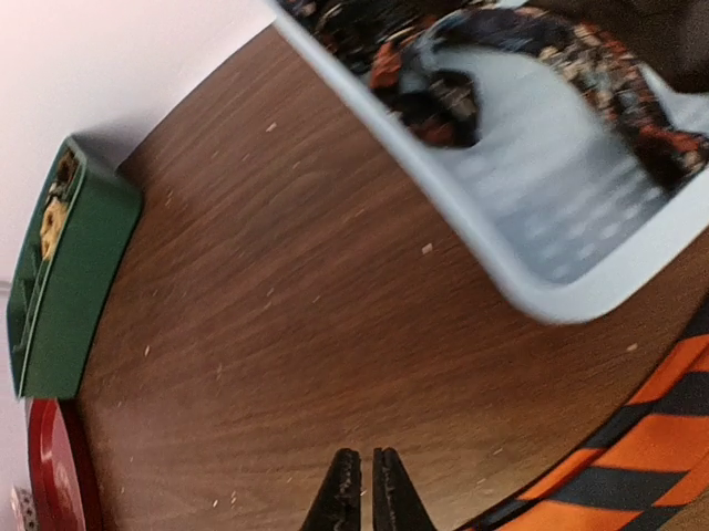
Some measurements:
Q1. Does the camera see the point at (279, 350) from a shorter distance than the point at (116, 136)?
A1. Yes.

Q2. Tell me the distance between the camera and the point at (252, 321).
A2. About 9.5 inches.

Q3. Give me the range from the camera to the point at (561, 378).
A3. About 5.7 inches.

